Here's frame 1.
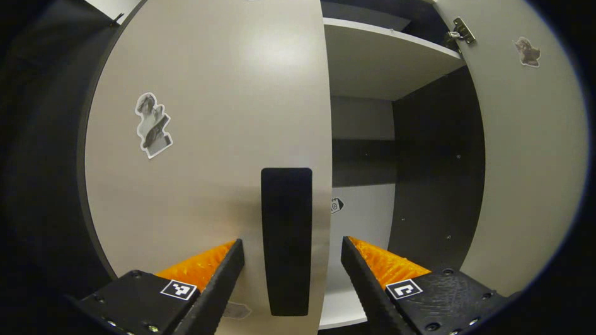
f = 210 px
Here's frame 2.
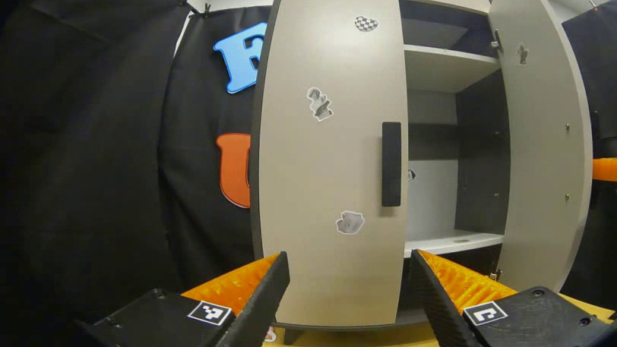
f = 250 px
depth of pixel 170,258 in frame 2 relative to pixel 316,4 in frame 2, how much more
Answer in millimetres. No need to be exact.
423 millimeters

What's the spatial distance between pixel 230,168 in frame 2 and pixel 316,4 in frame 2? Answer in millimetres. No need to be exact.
686 millimeters

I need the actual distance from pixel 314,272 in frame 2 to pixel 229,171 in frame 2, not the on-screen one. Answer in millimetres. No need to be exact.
601 millimeters

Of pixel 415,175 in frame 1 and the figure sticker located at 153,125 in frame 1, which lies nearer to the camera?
the figure sticker located at 153,125 in frame 1

